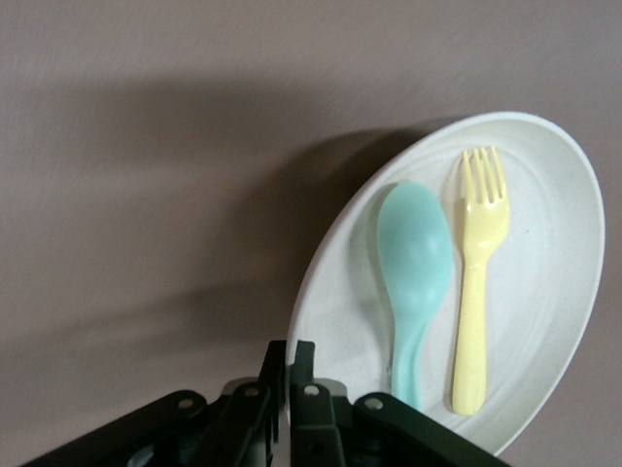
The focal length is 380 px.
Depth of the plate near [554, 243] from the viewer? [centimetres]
Roughly 22.4 centimetres.
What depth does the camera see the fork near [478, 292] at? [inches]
Looks like 8.2 inches.
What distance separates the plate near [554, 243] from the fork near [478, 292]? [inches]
Somewhere around 2.4 inches.
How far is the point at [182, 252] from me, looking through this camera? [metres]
Close to 0.168 metres.
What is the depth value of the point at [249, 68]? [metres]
0.158 metres from the camera.
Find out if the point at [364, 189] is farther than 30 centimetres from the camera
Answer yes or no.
no
